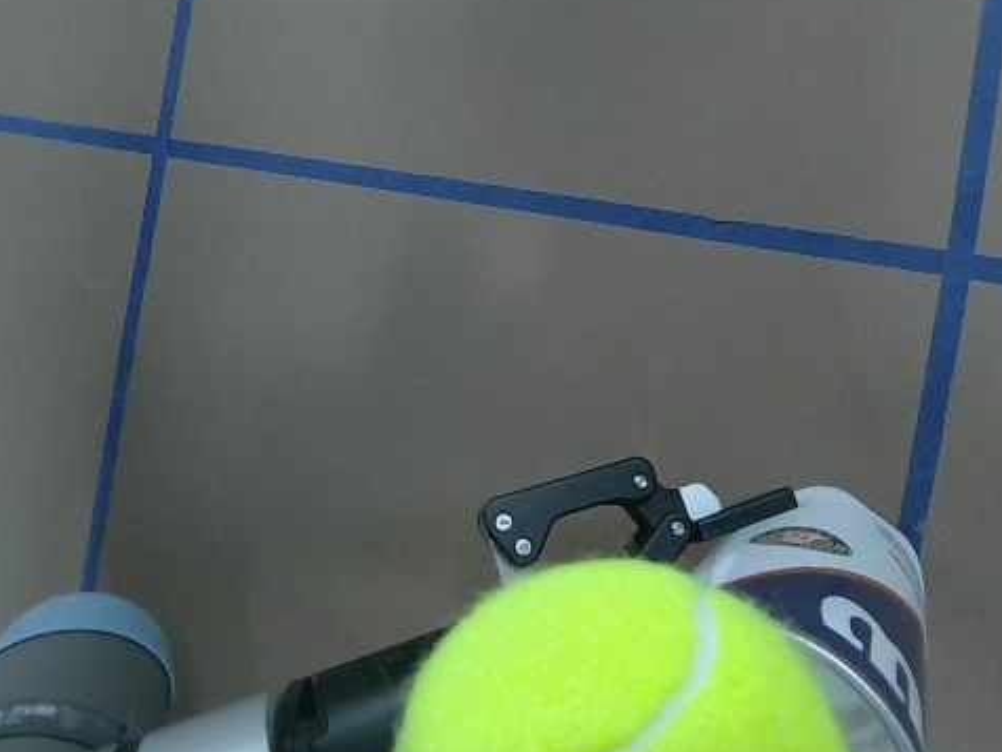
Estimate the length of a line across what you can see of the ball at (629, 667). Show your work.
Actual size ≈ 6.3 cm
Opposite edges: (419, 667), (807, 667)
Size in pixels = 807 - 419 = 388 px
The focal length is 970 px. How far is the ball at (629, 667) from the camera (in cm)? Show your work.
Depth = focal length × actual size / size in pixels = 970 × 6.3 / 388 = 15.8 cm
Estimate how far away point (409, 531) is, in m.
0.460
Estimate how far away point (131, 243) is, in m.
0.531
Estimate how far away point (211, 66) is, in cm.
51.7
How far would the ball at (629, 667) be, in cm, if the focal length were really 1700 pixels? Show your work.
Depth = focal length × actual size / size in pixels = 1700 × 6.3 / 388 = 27.6 cm
